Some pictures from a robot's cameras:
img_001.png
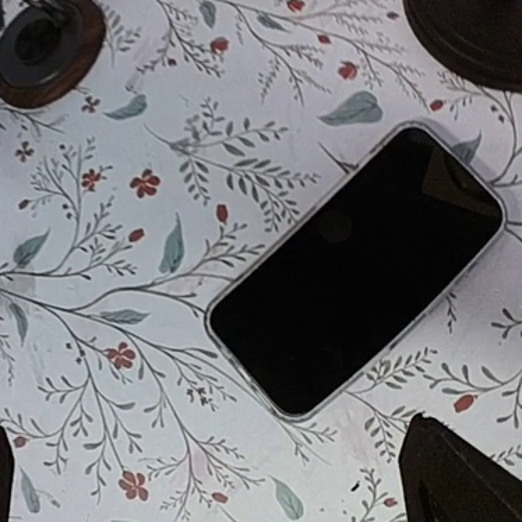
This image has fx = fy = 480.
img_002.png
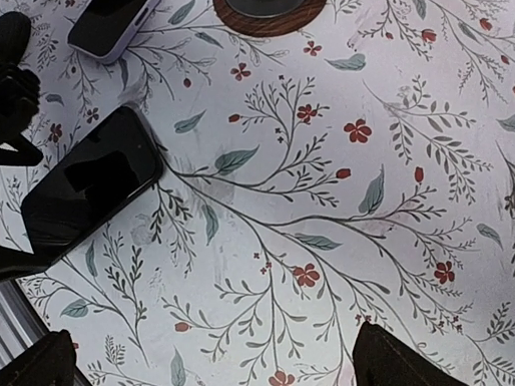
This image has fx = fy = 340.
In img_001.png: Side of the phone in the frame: right.
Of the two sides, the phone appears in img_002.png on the left.
